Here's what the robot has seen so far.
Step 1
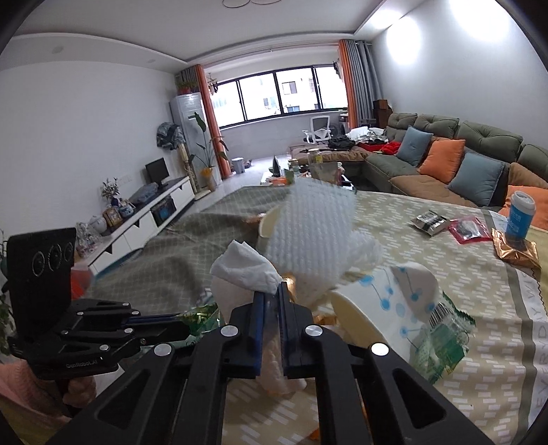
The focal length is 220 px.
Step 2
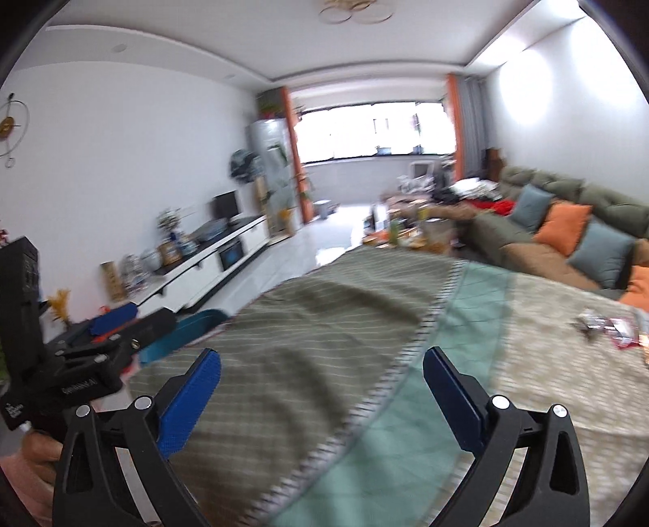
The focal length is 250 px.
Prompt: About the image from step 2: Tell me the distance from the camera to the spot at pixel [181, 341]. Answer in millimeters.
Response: The camera is 444 mm from the spot at pixel [181, 341].

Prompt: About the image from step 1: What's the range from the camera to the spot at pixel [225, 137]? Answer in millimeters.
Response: Roughly 4696 mm from the viewpoint.

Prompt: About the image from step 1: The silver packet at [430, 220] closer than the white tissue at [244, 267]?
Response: no

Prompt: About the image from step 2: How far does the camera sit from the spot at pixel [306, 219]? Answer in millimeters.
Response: Maybe 3793 mm.

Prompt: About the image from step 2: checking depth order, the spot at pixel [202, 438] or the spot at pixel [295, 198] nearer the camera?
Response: The spot at pixel [202, 438] is nearer.

